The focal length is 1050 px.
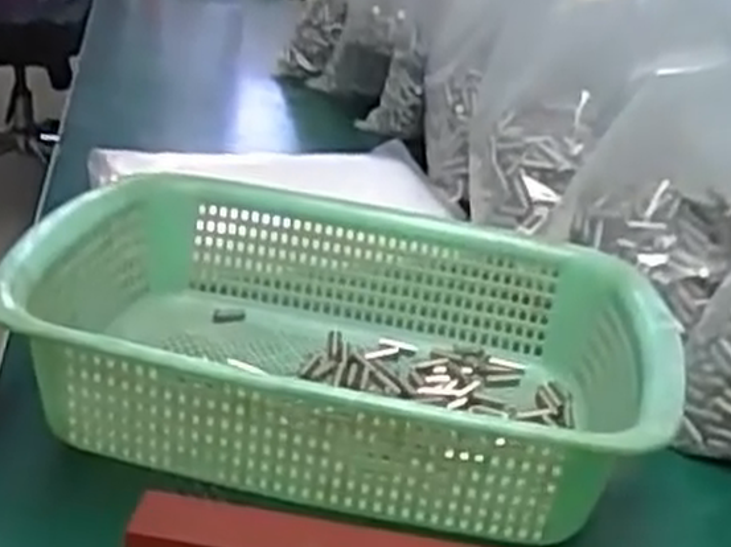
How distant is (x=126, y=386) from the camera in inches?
16.65

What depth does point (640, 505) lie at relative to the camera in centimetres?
54.7

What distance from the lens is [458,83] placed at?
33.05 inches

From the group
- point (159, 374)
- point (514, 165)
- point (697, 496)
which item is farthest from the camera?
point (514, 165)

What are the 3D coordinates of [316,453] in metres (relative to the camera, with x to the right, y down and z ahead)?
(-0.020, 0.074, 0.425)

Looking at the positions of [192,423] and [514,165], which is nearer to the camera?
[192,423]

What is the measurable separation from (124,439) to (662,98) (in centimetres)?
33.8

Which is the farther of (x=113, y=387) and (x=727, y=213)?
(x=727, y=213)

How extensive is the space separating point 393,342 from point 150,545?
0.801ft

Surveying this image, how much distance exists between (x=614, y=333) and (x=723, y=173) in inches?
4.21

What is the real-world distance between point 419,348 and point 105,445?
21.0 centimetres

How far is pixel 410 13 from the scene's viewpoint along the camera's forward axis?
0.98m

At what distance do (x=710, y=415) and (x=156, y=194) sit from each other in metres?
0.32

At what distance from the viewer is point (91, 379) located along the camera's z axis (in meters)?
0.42

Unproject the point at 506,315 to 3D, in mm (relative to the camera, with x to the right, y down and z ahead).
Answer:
(81, 24, 601)

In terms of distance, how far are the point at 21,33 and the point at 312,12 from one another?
1.49m

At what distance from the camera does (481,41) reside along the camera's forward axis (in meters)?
0.83

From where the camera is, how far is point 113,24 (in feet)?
4.80

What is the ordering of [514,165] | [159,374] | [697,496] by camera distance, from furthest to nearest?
1. [514,165]
2. [697,496]
3. [159,374]

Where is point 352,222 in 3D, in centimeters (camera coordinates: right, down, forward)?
(-0.8, -2.8, 59.6)

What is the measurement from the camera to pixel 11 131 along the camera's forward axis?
2628 millimetres

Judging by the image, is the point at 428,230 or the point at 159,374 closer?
the point at 159,374

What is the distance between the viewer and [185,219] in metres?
0.60
